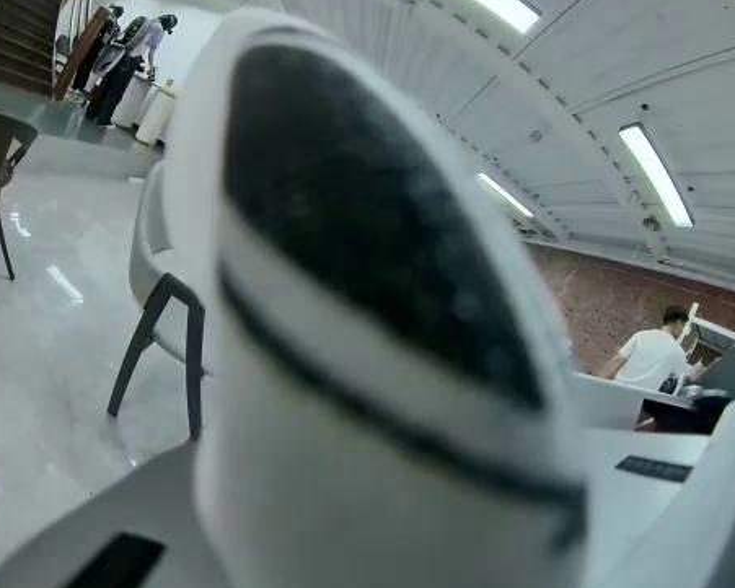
The spot at pixel (616, 215) is how far from the camera? Tell me briefly.
=> The spot at pixel (616, 215) sits 2.29 m from the camera.
How far off is the spot at pixel (582, 282) from whoever took this picture? Answer in a sentence.
=> By my estimate, the spot at pixel (582, 282) is 3.24 m from the camera.
How far off is the spot at pixel (550, 62) from whoever took this picture? Tell me briefly.
=> The spot at pixel (550, 62) sits 1.15 m from the camera.
Can you tell me whether the spot at pixel (463, 64) or the spot at pixel (533, 88) is closer to the camera? Answer in a sentence.
=> Between the spot at pixel (533, 88) and the spot at pixel (463, 64), the nearer to the camera turns out to be the spot at pixel (533, 88).
How far into the scene is the spot at pixel (548, 282), counting from the camera? Answer in a sentence.
=> The distance from the camera to the spot at pixel (548, 282) is 3.98 m.
Checking: how far is the spot at pixel (479, 111) from my camera right now? Answer in a sentence.
=> The picture puts the spot at pixel (479, 111) at a depth of 2.41 m.
